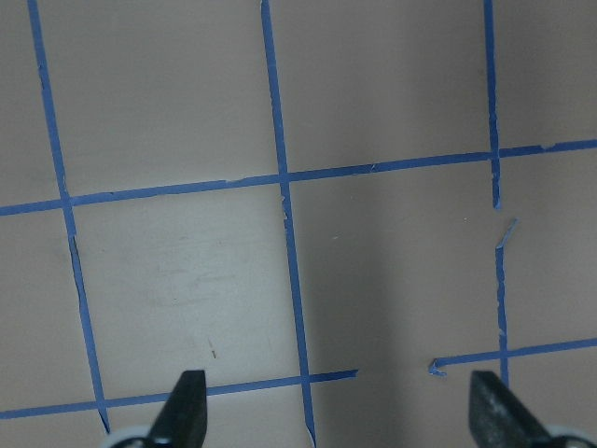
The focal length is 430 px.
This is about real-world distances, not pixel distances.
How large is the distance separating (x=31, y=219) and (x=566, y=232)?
61.7 cm

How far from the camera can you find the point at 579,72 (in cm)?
48.8

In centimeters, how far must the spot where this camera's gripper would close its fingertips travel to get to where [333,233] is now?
34.2

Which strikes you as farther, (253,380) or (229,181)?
(253,380)

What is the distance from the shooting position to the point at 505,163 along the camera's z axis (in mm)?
497

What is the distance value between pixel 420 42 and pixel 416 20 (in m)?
0.024

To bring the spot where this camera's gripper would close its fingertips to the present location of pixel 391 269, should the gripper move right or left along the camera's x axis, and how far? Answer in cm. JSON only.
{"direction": "right", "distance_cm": 9.2}

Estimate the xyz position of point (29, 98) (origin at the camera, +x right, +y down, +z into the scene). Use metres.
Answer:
(-0.294, -0.134, 0.462)

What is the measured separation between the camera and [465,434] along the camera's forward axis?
1.771 feet

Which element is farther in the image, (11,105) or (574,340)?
(574,340)

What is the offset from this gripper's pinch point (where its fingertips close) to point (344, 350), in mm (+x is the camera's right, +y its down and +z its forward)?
(39, 94, 357)

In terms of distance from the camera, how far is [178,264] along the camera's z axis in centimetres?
49.4

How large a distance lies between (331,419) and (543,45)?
1.643 feet

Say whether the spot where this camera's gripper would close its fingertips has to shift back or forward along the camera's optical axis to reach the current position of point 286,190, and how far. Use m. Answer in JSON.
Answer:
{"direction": "forward", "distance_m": 0.329}

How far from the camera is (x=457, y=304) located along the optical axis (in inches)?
20.34

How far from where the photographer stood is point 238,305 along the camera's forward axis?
1.652ft

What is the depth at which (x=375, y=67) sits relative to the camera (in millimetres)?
477

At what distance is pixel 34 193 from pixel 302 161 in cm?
29.8

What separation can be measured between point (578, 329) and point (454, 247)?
191mm

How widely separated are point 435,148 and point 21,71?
0.458 meters

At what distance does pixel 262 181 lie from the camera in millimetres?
487

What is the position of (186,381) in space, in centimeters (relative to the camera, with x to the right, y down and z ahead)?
(-3.7, 5.0, 13.7)

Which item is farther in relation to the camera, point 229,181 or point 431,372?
point 431,372

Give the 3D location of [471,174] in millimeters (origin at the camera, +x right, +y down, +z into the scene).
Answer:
(195, -57, 497)

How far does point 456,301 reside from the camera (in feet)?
1.693
